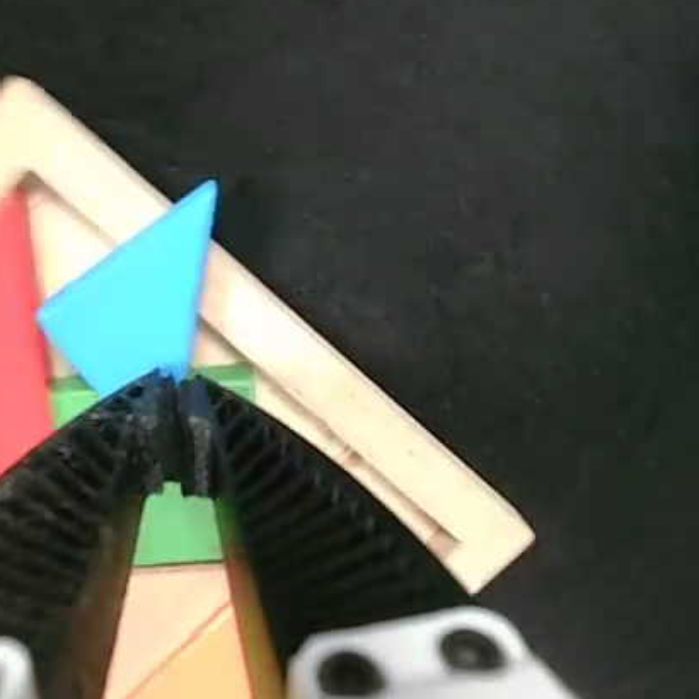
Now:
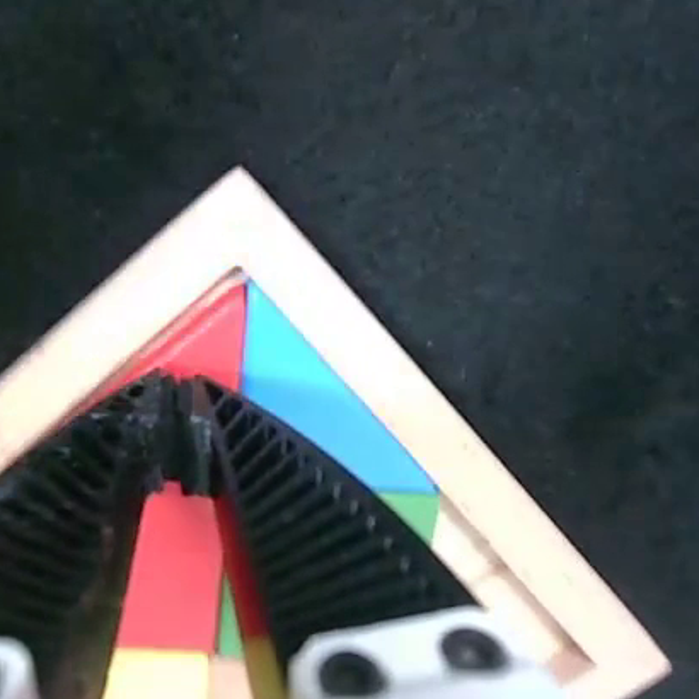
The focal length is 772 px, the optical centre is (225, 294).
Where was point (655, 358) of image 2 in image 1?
[464, 228]
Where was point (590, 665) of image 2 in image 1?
[457, 543]
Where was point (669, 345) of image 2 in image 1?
[474, 213]
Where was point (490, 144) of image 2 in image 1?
[262, 33]
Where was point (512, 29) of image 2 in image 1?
out of view
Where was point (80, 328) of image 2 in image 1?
out of view
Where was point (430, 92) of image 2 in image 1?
out of view
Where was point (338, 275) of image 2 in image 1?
[142, 177]
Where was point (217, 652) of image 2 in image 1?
hidden
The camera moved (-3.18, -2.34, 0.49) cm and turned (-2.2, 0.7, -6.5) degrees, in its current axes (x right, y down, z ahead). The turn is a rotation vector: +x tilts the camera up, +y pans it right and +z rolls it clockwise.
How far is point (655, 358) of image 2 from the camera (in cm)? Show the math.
Same point in image 1: (464, 228)
Lens distortion: small
Without the rotation = (464, 228) rotated by (2.2, -0.7, 6.5) degrees = (462, 225)
Parallax in x = 462 − 655 = -193 px
Pixels from centre = 462 − 225 = 237 px
Depth = (focal length × move right − pixels from centre × move ahead) ÷ parallax = (772 × (-3.18) − 237 × 0.49) ÷ (-193) = (-2454.96 − 116.13) ÷ (-193) = -2571.09 ÷ (-193) = 13.3 cm
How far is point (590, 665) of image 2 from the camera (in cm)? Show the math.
Same point in image 1: (457, 543)
Lens distortion: small
Without the rotation = (457, 543) rotated by (2.2, -0.7, 6.5) degrees = (417, 534)
Parallax in x = 417 − 590 = -173 px
Pixels from centre = 417 − 225 = 192 px
Depth = (focal length × move right − pixels from centre × move ahead) ÷ parallax = (772 × (-3.18) − 192 × 0.49) ÷ (-173) = (-2454.96 − 94.08) ÷ (-173) = -2549.04 ÷ (-173) = 14.7 cm
